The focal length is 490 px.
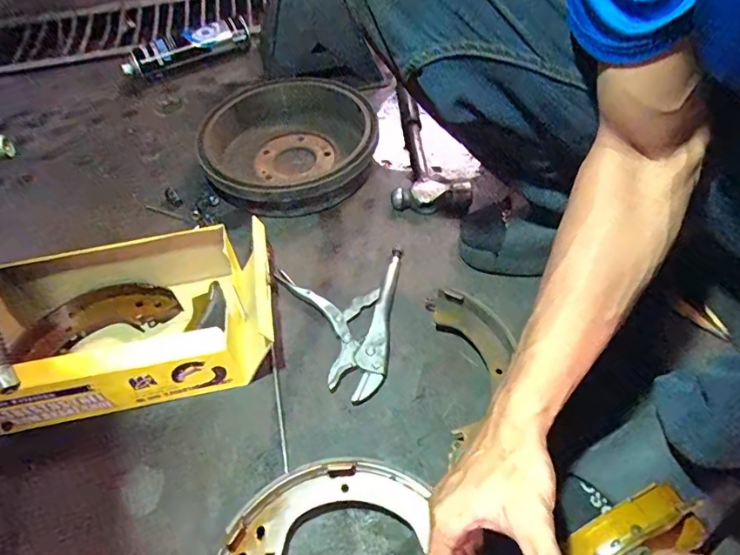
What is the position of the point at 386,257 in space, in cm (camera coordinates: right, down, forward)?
(2.5, -2.9, 71.4)

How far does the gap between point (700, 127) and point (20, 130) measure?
1.199 metres

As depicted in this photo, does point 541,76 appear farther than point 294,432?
No

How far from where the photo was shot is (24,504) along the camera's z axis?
0.525 meters

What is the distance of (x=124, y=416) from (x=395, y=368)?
32.9 centimetres

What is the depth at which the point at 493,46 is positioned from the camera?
0.396 metres

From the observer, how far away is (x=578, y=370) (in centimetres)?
37.1

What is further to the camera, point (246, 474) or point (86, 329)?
point (86, 329)

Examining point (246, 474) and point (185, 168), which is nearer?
point (246, 474)

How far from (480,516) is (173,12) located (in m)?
1.632

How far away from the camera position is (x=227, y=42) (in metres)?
1.106

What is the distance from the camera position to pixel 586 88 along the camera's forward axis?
40.3cm

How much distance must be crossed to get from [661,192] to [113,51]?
130.3 cm

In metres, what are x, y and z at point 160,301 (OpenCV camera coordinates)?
(-0.274, 0.031, 0.640)

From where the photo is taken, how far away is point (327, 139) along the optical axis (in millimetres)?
898

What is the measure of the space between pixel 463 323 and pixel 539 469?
0.912 feet

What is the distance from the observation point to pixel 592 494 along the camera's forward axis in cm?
44.9

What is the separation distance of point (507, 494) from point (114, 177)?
937 millimetres

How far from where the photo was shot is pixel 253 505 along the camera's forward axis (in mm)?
466

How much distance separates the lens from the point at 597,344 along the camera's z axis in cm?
37.4

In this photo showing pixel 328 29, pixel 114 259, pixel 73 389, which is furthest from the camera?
pixel 328 29

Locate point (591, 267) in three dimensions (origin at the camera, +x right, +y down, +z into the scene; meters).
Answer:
(0.168, -0.008, 0.372)

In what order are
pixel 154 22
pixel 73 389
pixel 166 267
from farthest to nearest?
pixel 154 22 > pixel 166 267 > pixel 73 389
